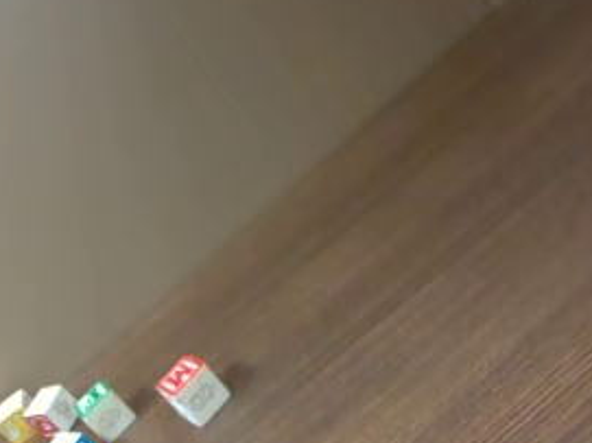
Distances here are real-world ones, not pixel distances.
Q: How far apart, point to point, are point [105, 302] and point [195, 171]?
A: 14.3cm
Q: Point [228, 252] and point [496, 236]: which of them is farther from the lens?
A: Point [228, 252]
Q: Estimate the camera's range to point [195, 171].
A: 63.5cm
Q: Tell me the distance from the camera to point [105, 302].
A: 62.0cm
Q: What's the distance from my viewpoint to point [285, 132]?
A: 66.8cm
Q: Tell me the distance from the viewpoint to point [121, 315].
A: 62.8cm
